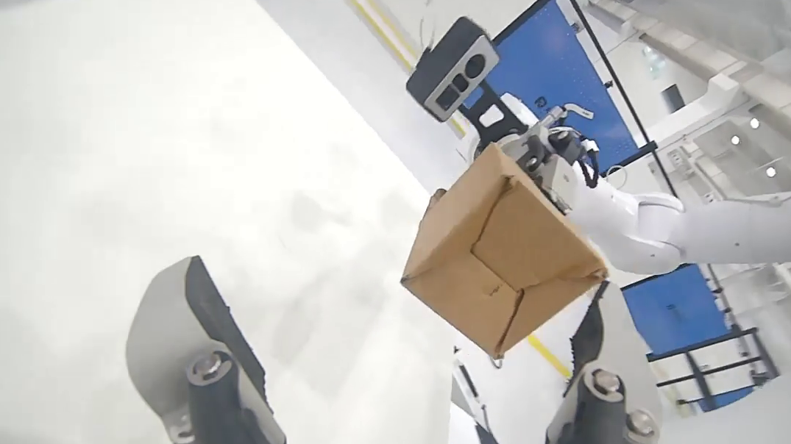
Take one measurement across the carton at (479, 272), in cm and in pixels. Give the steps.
Real size ~ 8.6 cm
Edge pixels: (436, 312), (553, 206)
Size in pixels = sqrt((553 - 436)**2 + (312 - 206)**2) = 158 px
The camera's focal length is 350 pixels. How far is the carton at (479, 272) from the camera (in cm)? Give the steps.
Depth = focal length * real size / size in pixels = 350 * 8.6 / 158 = 19.1 cm
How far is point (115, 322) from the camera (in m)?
0.230
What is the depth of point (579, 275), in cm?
18.3
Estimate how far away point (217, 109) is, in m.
0.377
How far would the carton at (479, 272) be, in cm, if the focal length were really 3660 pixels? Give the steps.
Depth = focal length * real size / size in pixels = 3660 * 8.6 / 158 = 199.2 cm
